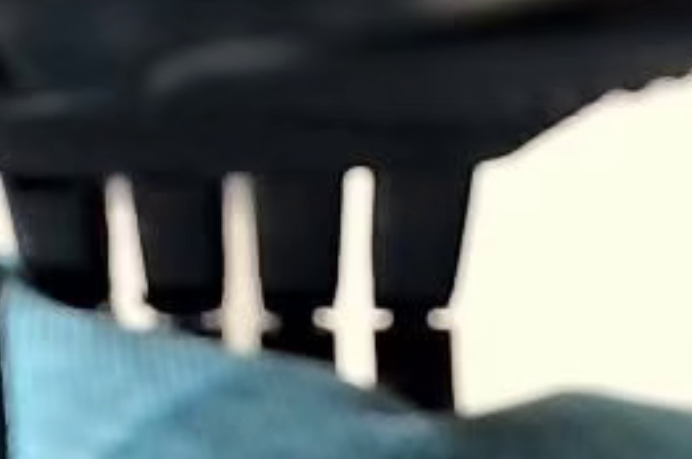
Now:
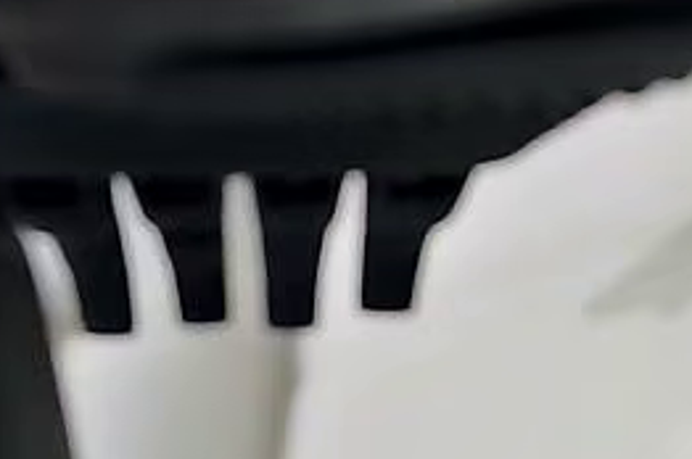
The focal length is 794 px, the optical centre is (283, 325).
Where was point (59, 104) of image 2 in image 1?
on the gripper
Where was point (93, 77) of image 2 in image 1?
on the gripper
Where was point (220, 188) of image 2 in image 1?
on the gripper
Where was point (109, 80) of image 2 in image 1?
on the gripper
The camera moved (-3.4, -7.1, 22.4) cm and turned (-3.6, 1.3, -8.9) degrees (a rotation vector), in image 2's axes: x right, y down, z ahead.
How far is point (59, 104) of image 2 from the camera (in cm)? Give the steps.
Match in image 1: it moves with the camera, so can't triangulate
Depth by eye ≈ 7.1 cm
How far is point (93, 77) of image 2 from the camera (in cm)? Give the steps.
Match in image 1: it moves with the camera, so can't triangulate
Depth by eye ≈ 6.7 cm
